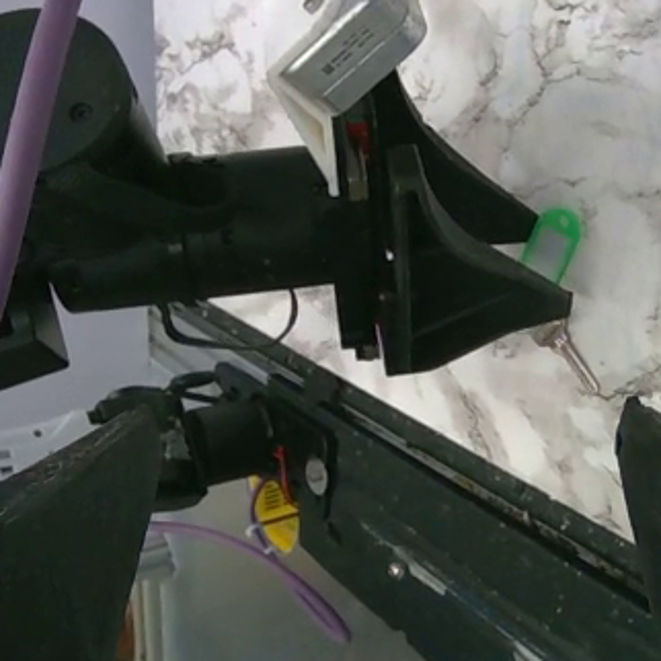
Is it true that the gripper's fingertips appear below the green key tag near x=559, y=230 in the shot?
yes

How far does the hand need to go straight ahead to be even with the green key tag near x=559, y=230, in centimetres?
approximately 19.2 cm

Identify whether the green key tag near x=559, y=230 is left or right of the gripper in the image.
right

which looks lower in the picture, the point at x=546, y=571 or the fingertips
the point at x=546, y=571

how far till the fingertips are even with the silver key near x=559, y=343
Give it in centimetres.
approximately 15.9 cm

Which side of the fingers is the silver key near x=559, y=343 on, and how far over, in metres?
0.075 m to the right

